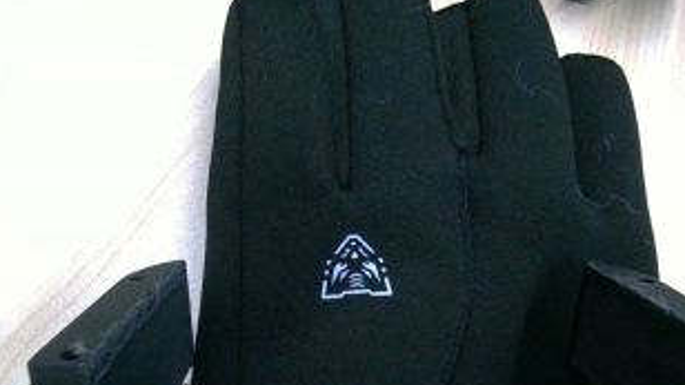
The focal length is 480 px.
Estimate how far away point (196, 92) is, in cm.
14.1
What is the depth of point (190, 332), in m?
0.095
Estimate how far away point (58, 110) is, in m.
0.135
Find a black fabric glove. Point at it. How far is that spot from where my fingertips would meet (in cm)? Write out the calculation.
Where the fingertips would meet: at (381, 290), depth ≈ 11.4 cm
Black fabric glove: at (428, 183), depth ≈ 11.1 cm
Ahead = object depth − fingertip depth = 11.1 − 11.4 = -0.3 cm
Right of the fingertips ≈ 1.1 cm
Down from the fingertips ≈ -2.5 cm
Distance = √(ahead² + right² + down²) = √((-0.3)² + 1.1² + (-2.5)²) = 2.7 cm
